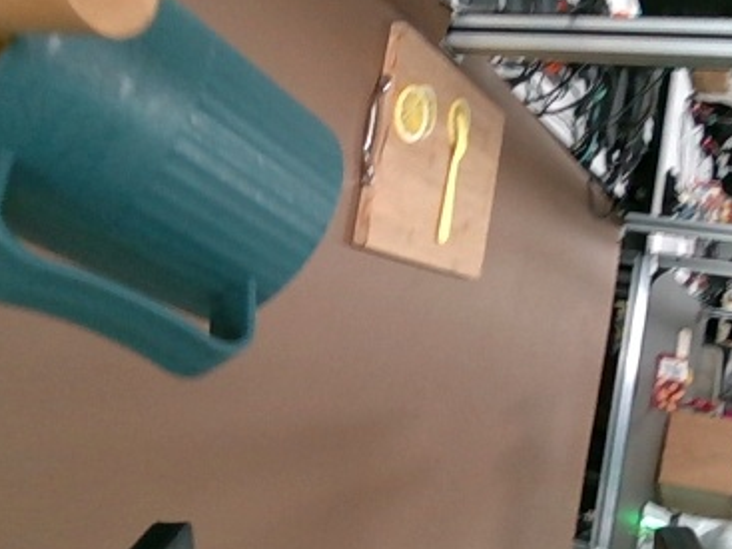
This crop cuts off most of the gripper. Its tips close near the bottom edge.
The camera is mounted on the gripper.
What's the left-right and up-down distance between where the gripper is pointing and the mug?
Slide 7.5 cm left and 7.4 cm up.
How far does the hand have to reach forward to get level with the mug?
Approximately 3.5 cm.
